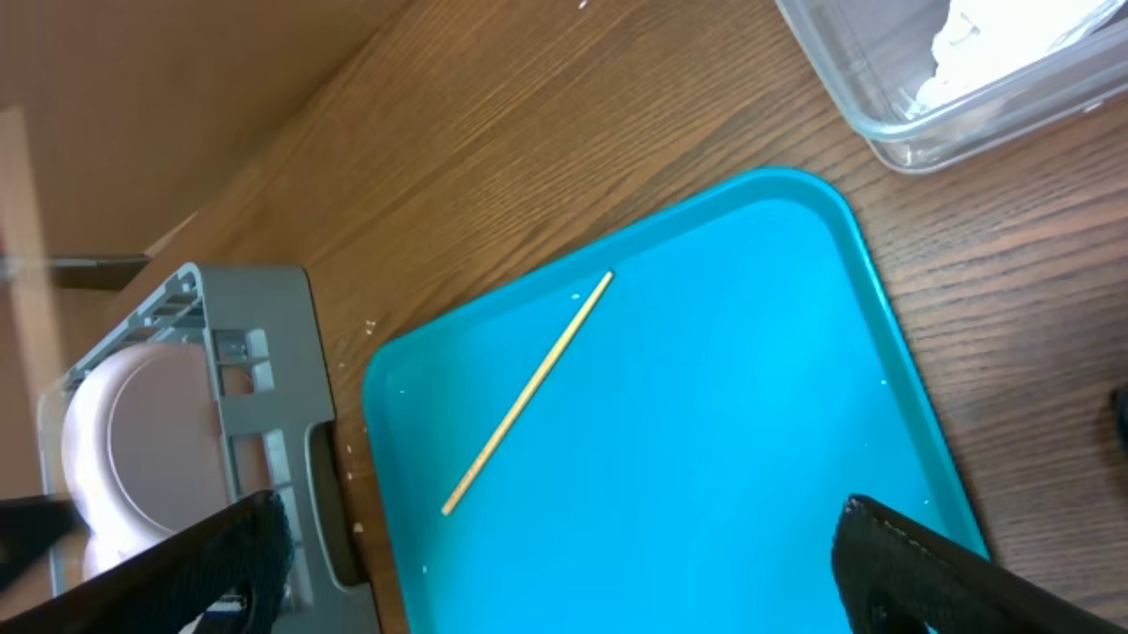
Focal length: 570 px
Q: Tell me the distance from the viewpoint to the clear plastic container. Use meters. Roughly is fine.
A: 0.30 m
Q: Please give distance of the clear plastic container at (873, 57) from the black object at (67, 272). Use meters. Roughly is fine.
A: 1.07 m
